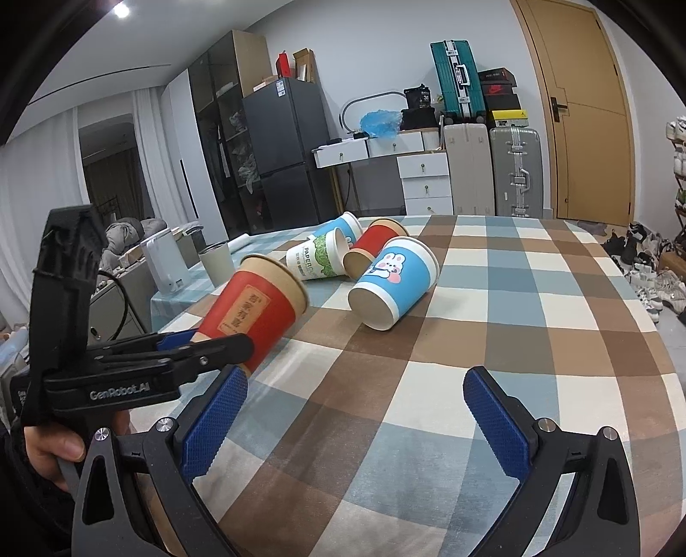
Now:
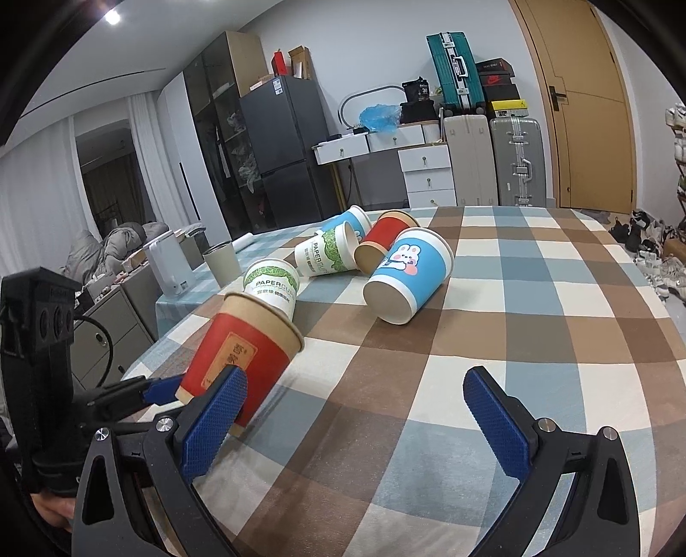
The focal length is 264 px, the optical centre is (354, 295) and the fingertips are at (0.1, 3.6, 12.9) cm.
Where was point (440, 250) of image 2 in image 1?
[425, 259]
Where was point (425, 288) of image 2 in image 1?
[408, 296]
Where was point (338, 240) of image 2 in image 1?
[328, 246]
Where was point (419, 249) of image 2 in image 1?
[403, 258]
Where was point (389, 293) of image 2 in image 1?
[372, 300]
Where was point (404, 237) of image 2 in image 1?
[391, 245]
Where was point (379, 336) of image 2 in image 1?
[362, 342]
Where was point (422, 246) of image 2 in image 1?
[407, 255]
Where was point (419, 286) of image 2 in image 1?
[403, 294]
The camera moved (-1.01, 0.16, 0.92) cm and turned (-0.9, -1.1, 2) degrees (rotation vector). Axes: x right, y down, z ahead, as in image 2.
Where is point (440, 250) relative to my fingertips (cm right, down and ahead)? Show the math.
Same point in image 1: (425, 259)
Lens distortion: too large to triangulate
Estimated depth ~ 26.2 cm
Right of the camera ~ 9.0 cm
Down from the camera ~ -4.8 cm
Offset = (right, down, depth) - fingertips = (9.0, -4.8, 26.2) - (0.1, 3.6, 12.9) = (8.9, -8.4, 13.3) cm
Would closing now pinch that exact spot? no
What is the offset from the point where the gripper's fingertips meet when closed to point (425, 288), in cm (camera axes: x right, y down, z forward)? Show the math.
Same point in image 1: (408, 296)
Lens distortion: too large to triangulate
Estimated depth ~ 24.7 cm
Right of the camera ~ 6.8 cm
Down from the camera ~ -0.7 cm
Offset = (right, down, depth) - fingertips = (6.8, -0.7, 24.7) - (0.1, 3.6, 12.9) = (6.7, -4.3, 11.8) cm
Would closing now pinch that exact spot? no
